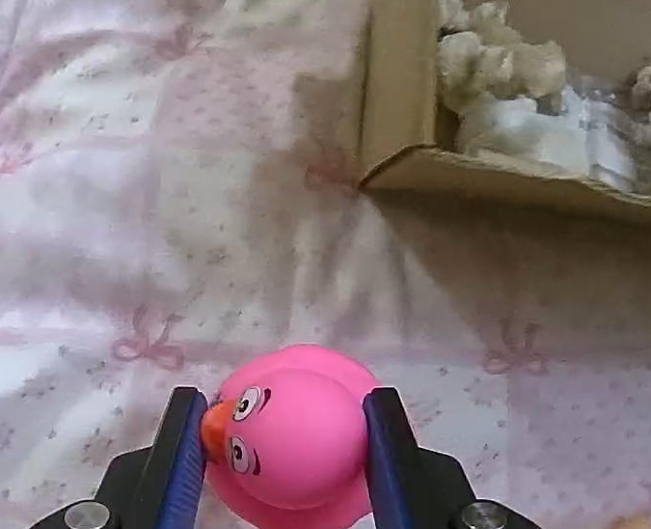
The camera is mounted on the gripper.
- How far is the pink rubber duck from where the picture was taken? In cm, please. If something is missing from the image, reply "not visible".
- approx. 9.7 cm
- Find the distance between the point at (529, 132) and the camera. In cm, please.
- approx. 18.4 cm
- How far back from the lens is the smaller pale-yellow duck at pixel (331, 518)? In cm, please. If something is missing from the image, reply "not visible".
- not visible
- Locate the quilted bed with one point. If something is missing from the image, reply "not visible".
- (97, 73)
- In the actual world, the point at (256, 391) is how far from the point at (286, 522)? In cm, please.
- approx. 2.9 cm
